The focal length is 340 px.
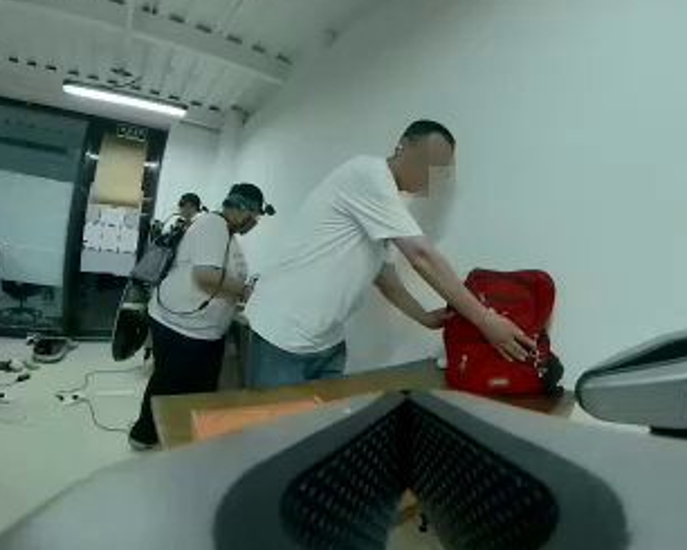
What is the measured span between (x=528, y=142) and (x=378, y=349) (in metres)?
1.117

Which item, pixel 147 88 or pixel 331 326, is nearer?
pixel 331 326

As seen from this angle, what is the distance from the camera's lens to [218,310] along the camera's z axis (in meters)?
1.598

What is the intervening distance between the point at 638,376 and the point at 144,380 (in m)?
3.088

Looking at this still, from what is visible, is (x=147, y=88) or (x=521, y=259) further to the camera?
(x=147, y=88)

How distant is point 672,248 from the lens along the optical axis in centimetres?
65.3

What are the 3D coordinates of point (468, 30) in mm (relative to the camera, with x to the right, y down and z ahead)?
(529, -1083, 1199)

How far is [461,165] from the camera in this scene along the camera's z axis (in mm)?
1246

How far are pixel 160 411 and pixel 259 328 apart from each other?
1.451 ft

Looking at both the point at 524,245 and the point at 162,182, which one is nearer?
the point at 524,245

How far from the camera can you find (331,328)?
3.745ft

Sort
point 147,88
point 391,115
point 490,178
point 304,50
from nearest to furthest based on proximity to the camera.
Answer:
point 490,178
point 391,115
point 304,50
point 147,88

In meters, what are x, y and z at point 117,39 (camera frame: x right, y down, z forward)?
(-2.062, -1.976, 2.330)

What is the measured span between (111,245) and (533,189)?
4.103m

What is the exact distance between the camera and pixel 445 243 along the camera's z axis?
1305mm

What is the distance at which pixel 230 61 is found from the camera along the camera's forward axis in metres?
2.444

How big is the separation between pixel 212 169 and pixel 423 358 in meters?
3.554

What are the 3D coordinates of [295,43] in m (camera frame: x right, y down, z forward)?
(-0.450, -1.888, 2.428)

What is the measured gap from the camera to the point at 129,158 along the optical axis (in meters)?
3.530

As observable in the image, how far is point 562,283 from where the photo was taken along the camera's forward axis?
0.922 metres

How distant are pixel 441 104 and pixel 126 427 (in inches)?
97.01

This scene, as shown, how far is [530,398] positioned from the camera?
0.836m

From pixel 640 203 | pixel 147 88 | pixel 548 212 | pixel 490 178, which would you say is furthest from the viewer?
pixel 147 88
